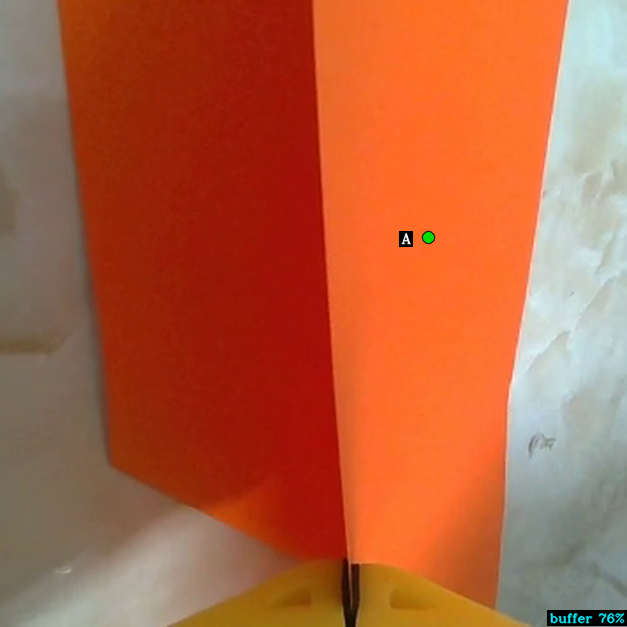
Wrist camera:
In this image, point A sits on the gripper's right.
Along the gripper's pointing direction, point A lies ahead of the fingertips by 46 mm.
